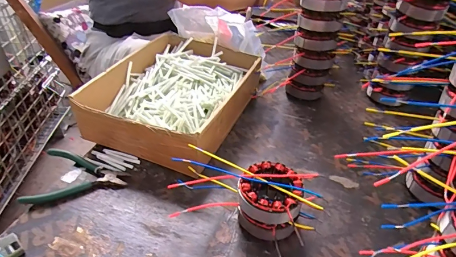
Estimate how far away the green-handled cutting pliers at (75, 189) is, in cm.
53.4
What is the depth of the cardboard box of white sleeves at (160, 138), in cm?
66.1
